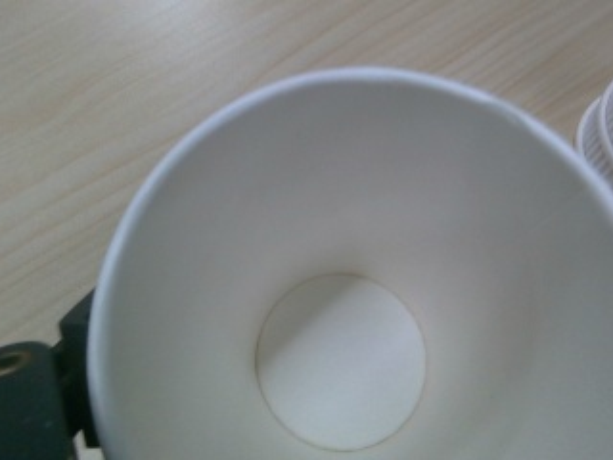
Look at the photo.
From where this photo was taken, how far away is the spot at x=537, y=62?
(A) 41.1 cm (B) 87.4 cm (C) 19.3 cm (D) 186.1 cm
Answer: (C) 19.3 cm
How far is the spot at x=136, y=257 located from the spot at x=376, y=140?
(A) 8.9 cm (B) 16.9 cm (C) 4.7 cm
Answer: (C) 4.7 cm
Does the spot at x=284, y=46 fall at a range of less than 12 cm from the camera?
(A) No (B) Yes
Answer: (A) No
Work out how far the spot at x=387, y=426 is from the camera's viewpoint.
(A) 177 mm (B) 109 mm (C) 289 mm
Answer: (B) 109 mm
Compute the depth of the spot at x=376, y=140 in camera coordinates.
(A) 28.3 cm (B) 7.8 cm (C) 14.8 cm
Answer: (B) 7.8 cm
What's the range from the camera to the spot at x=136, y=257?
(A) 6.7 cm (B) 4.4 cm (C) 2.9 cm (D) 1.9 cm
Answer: (A) 6.7 cm
